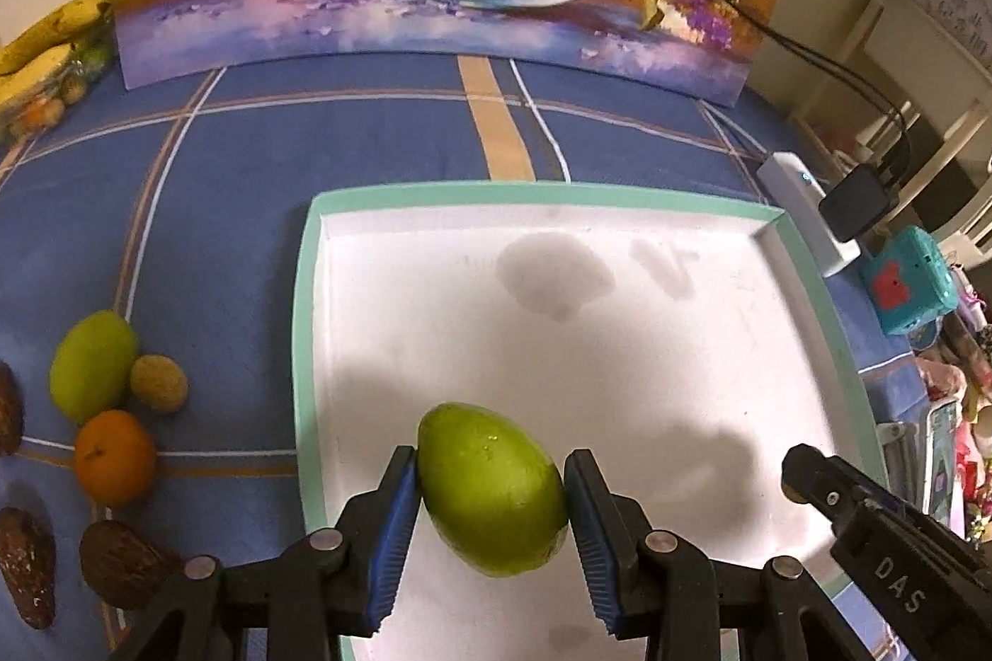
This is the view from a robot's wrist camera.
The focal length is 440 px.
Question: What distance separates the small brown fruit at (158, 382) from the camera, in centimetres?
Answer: Roughly 13.6 centimetres.

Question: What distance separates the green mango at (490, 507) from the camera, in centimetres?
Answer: Roughly 9.7 centimetres.

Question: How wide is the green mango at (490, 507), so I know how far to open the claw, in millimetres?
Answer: Roughly 35 millimetres.

